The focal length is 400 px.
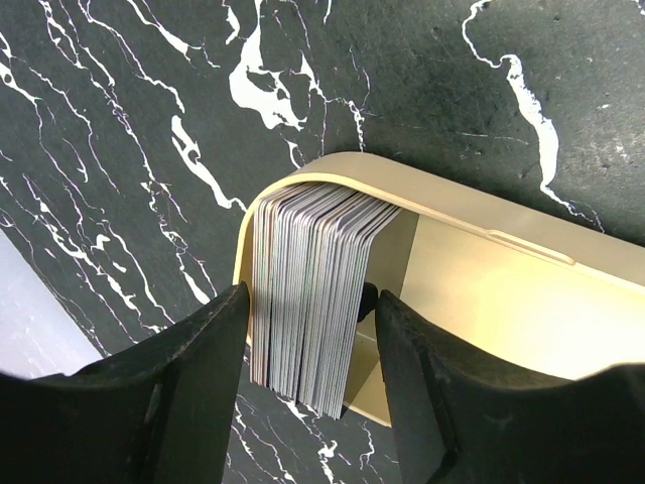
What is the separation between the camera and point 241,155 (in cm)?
19.0

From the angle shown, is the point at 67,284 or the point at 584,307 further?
the point at 67,284

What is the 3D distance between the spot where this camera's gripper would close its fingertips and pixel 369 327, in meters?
0.031

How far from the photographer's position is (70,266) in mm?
289

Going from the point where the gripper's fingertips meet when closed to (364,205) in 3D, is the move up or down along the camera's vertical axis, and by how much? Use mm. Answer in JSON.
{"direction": "up", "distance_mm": 32}

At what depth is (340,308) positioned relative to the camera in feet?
0.425

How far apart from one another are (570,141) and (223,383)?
0.139 m

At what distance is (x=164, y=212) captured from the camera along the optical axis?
22.7 cm

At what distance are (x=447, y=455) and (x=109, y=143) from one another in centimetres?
22.6

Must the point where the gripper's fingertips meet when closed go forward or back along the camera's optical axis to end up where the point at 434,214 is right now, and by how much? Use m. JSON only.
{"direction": "back", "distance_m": 0.030}

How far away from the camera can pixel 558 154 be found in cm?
13.9

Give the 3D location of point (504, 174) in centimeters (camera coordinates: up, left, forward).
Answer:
(2.7, -7.2, 14.9)

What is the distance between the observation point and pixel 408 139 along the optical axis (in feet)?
0.516

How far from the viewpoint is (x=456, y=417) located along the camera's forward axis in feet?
0.205

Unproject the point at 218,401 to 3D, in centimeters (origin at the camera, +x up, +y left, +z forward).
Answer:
(-4.2, 2.6, 10.4)

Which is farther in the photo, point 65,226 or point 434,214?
point 65,226

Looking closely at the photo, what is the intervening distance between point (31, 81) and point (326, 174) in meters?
0.201

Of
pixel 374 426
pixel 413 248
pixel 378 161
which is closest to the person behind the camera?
pixel 378 161

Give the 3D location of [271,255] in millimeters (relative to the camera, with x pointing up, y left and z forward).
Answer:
(-4, 15, 135)

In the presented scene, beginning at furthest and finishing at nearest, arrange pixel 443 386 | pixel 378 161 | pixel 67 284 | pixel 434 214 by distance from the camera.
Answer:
pixel 67 284 → pixel 378 161 → pixel 434 214 → pixel 443 386

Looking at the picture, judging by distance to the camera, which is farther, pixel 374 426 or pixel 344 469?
pixel 344 469

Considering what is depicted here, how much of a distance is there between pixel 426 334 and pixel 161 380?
0.198 ft

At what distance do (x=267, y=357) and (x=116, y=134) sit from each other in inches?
5.95

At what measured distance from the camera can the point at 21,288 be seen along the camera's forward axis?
31.2cm

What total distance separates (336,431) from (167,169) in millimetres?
191

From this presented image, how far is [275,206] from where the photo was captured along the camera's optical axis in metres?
0.127

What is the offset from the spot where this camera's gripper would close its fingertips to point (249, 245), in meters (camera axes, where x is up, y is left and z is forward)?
(0.019, 0.023, 0.002)
